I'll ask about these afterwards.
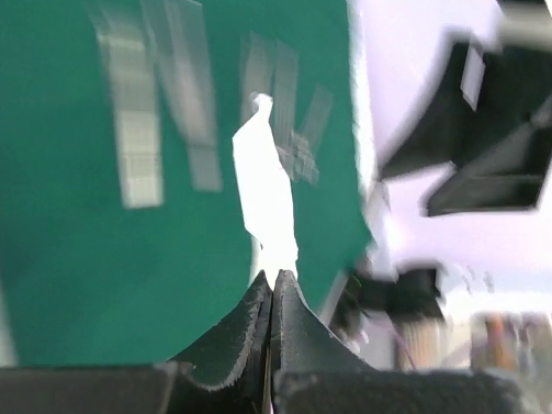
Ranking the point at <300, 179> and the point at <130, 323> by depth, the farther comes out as the point at <300, 179>.
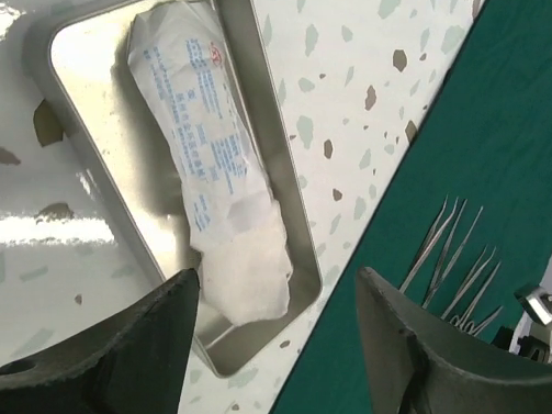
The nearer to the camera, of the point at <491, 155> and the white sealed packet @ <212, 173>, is the white sealed packet @ <212, 173>.
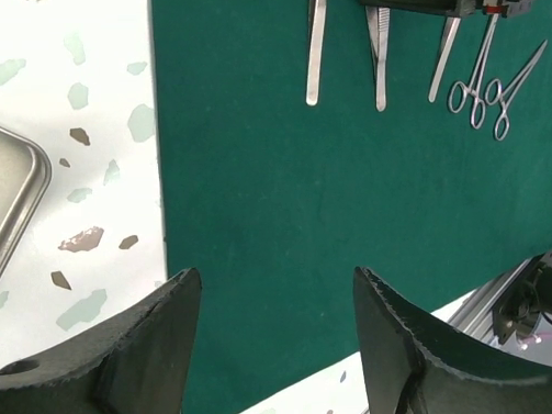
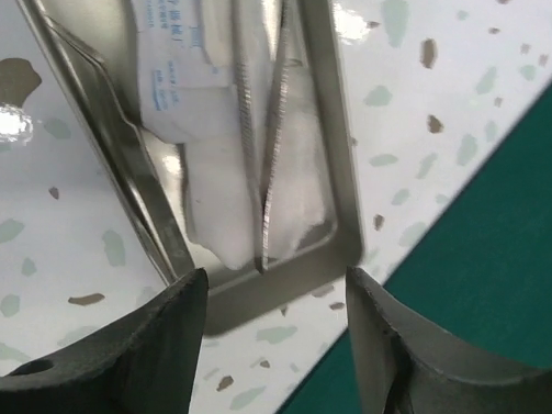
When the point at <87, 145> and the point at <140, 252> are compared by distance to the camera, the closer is the point at <87, 145>.
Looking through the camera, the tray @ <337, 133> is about 19 centimeters away.
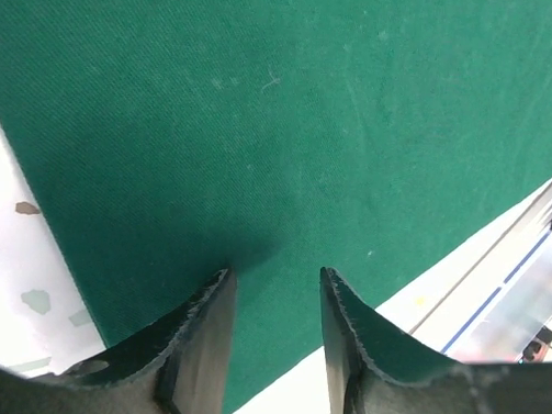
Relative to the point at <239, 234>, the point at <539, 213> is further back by 24 centimeters.
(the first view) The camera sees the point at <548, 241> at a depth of 81 centimeters.
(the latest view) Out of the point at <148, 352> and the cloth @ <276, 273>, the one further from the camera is the cloth @ <276, 273>.
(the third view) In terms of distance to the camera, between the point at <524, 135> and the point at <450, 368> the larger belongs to the point at <524, 135>.
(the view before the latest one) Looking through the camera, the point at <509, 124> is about 24 centimeters away.
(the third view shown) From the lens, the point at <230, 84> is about 24 centimeters away.
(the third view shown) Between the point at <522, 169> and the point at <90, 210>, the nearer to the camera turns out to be the point at <90, 210>.
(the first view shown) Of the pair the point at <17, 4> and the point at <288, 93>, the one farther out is the point at <288, 93>.
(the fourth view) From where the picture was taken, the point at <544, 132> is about 25 centimeters away.
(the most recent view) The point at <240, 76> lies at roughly 11 centimeters from the camera.
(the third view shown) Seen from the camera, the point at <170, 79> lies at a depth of 22 centimeters.
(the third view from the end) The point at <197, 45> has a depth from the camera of 23 centimeters.
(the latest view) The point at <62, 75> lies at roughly 9 centimeters from the camera.
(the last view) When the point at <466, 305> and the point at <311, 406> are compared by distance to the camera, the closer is the point at <311, 406>.
